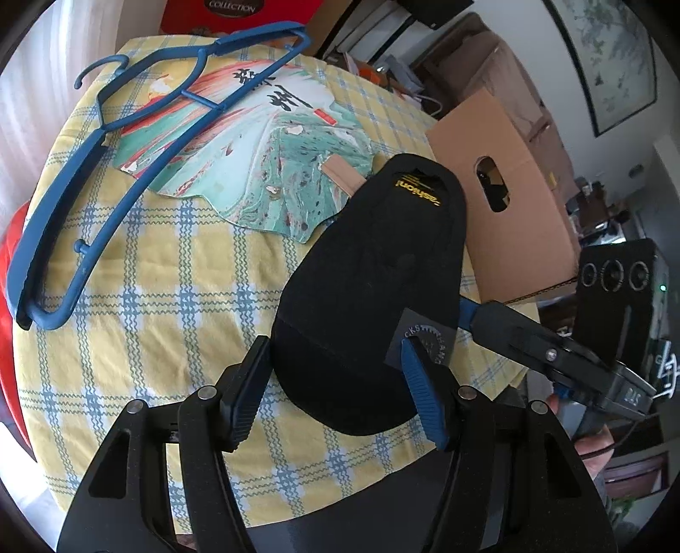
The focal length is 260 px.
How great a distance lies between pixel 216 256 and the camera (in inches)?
4.85

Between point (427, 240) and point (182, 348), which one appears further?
point (427, 240)

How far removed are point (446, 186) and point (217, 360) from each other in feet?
0.660

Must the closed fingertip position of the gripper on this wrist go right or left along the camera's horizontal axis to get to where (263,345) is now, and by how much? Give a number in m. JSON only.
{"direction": "left", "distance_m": 0.032}

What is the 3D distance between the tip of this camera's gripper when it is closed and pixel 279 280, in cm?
4.4

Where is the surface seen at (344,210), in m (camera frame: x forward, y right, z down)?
(0.159, 0.004, -0.039)

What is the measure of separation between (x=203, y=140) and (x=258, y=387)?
5.65 inches

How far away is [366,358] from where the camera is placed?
0.382 feet

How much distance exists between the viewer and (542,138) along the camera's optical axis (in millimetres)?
995

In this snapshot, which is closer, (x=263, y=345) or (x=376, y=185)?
(x=263, y=345)

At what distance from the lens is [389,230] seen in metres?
0.161

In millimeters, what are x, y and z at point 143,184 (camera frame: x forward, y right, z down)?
(101, -99, -46)

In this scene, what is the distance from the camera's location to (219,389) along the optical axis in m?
0.075

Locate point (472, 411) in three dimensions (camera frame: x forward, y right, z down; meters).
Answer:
(0.063, 0.040, 0.041)

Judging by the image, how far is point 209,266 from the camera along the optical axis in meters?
0.120

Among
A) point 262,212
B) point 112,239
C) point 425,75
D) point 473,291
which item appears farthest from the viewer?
point 425,75

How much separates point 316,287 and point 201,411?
0.260 feet

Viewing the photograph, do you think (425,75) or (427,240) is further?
(425,75)

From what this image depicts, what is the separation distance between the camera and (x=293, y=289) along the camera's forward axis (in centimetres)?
12.6

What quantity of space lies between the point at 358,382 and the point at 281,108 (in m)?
0.195

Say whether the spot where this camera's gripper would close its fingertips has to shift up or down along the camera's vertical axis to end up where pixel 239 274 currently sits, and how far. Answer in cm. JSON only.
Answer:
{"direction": "up", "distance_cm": 3.5}

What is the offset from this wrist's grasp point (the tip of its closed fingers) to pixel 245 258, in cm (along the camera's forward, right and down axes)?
(0.1, -4.8, -4.3)

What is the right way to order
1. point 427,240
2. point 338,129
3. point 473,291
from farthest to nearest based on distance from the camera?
point 473,291, point 338,129, point 427,240

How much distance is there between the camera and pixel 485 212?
239mm

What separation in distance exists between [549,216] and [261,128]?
0.249m

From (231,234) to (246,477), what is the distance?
0.410 ft

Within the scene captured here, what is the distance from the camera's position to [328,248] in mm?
140
